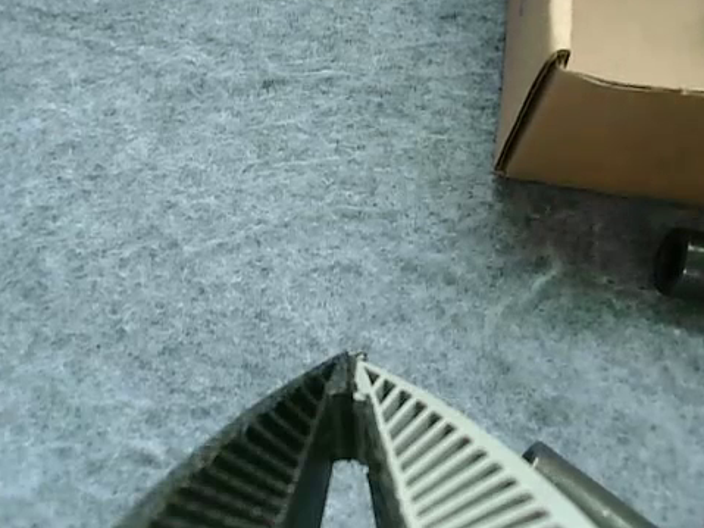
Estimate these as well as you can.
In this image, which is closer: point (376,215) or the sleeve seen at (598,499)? The sleeve seen at (598,499).
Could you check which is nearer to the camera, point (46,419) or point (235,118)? Point (46,419).
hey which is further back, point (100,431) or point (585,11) Point (585,11).
